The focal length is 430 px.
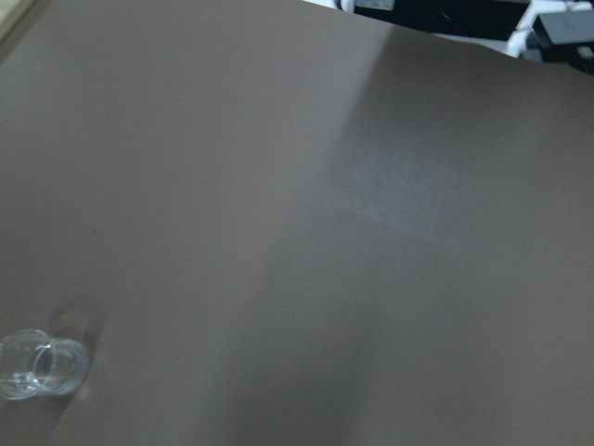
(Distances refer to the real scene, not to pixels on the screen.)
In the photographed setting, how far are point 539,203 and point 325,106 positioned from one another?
0.232m

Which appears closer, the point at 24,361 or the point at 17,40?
the point at 24,361

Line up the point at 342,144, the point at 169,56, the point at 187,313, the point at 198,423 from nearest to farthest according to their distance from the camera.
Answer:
the point at 198,423 < the point at 187,313 < the point at 342,144 < the point at 169,56

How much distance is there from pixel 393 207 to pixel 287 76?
18.7 centimetres

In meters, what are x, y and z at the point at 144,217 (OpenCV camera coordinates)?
(-0.150, -0.004, 0.418)

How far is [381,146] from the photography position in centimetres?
43.7

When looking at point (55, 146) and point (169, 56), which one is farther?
point (169, 56)

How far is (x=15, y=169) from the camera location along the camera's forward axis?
1.445 ft

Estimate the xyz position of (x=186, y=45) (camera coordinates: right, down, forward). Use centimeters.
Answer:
(-12.8, -20.1, 48.9)

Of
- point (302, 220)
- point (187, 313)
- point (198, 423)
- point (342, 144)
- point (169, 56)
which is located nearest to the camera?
point (198, 423)

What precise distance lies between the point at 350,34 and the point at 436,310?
0.316m

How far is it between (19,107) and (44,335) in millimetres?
254

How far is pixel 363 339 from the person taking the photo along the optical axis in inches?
14.68

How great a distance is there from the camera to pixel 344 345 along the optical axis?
14.64 inches

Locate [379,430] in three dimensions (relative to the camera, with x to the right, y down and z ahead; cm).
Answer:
(6.6, 17.0, 34.8)

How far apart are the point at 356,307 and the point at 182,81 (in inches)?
12.02

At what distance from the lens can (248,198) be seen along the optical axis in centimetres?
42.2

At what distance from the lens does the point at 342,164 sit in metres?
0.431

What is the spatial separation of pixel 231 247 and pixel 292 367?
0.400ft

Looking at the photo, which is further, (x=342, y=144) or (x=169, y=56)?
(x=169, y=56)

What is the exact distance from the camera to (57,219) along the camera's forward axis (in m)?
0.420

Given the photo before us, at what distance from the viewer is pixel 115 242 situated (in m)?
0.410

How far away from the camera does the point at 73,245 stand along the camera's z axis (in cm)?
41.0
